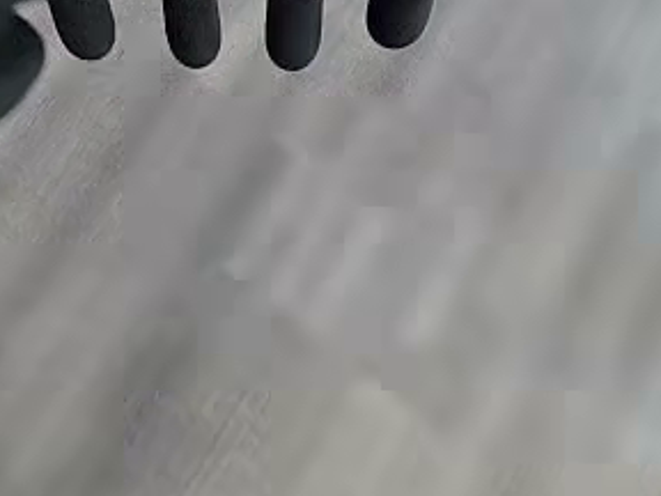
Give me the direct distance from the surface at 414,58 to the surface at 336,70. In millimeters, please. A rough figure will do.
90
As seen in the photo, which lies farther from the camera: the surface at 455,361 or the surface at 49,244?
surface at 455,361
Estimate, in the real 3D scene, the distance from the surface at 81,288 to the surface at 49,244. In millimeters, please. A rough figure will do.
45
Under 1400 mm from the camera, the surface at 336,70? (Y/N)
Y
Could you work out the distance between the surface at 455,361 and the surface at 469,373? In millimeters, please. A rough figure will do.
21
